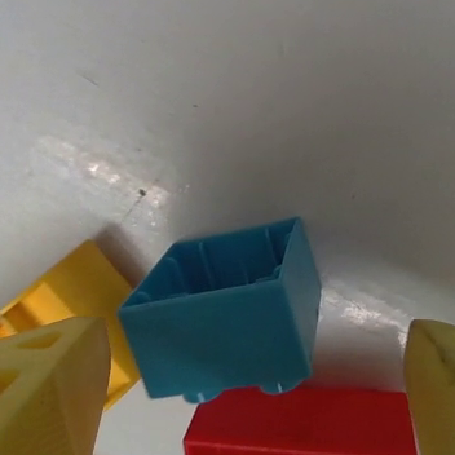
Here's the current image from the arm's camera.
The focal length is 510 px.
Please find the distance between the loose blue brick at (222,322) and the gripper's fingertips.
Around 1.0 centimetres, I'd say.
